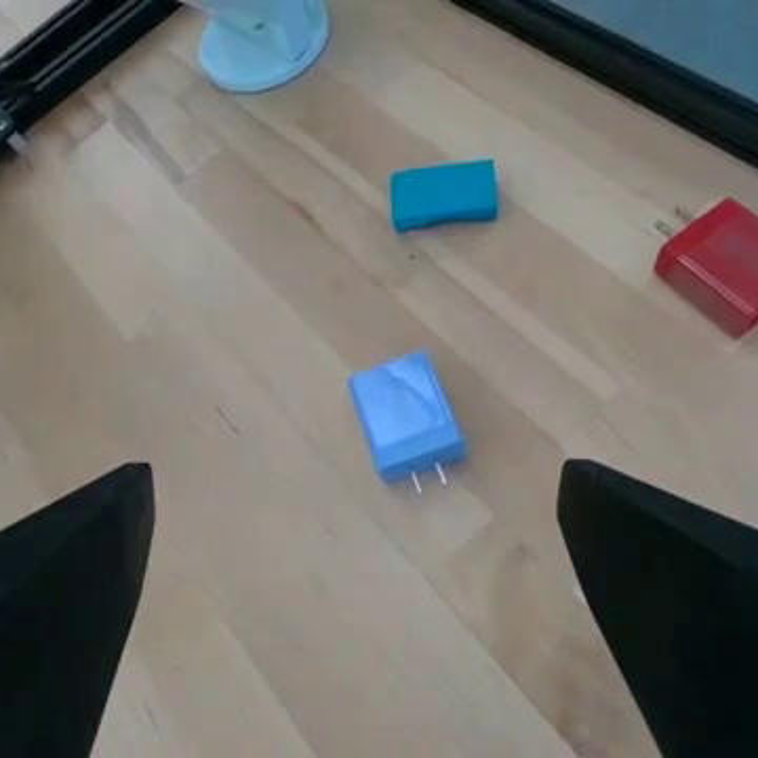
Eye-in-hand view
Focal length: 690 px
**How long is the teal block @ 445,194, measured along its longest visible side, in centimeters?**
6.3 centimeters

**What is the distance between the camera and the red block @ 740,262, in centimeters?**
33.2 centimeters

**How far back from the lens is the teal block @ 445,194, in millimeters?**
410 millimeters

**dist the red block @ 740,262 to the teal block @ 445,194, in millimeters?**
159 millimeters

